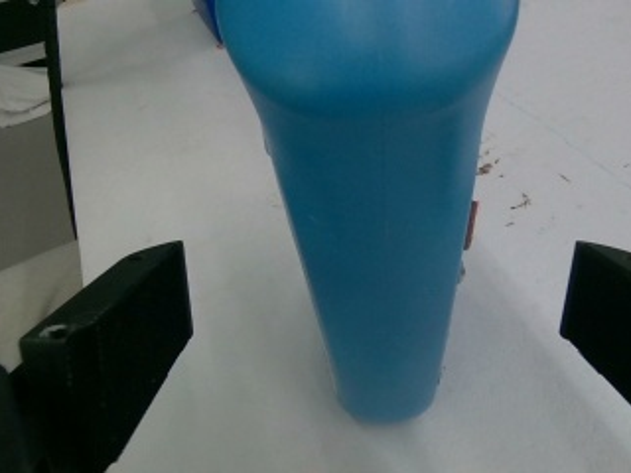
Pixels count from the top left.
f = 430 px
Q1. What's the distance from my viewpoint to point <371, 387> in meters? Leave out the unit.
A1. 0.141

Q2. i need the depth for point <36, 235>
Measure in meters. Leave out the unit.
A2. 1.195

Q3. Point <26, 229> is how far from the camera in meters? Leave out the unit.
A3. 1.214

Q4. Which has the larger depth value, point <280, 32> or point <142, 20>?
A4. point <142, 20>

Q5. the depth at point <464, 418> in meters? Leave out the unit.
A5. 0.172

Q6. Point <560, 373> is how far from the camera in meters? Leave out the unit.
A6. 0.177

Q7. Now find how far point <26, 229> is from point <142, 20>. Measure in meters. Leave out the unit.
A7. 0.990

